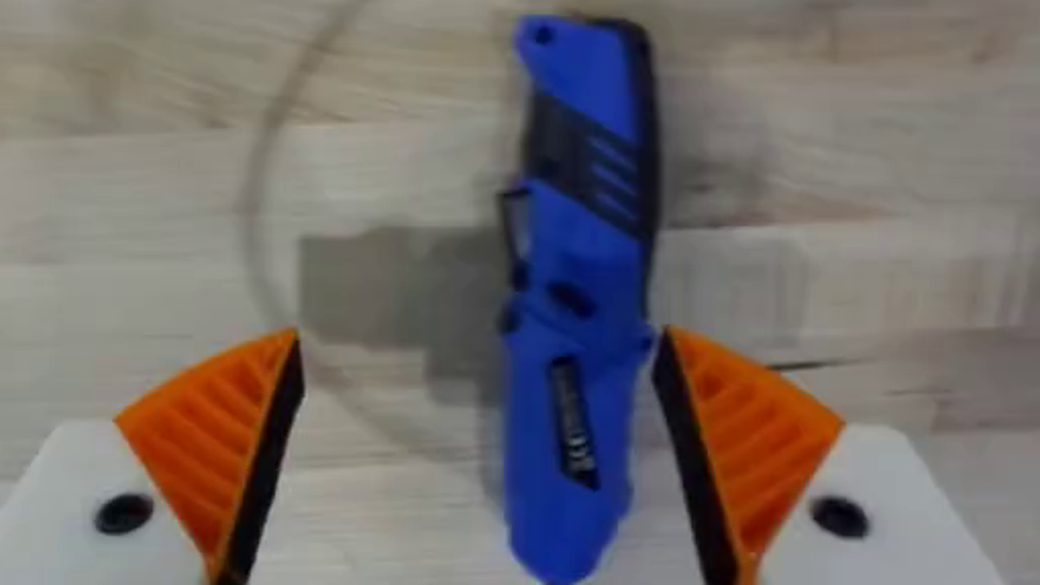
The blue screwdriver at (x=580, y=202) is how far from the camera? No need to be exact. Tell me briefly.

The distance from the camera to the blue screwdriver at (x=580, y=202) is 0.24 m.

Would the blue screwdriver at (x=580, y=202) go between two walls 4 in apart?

Yes

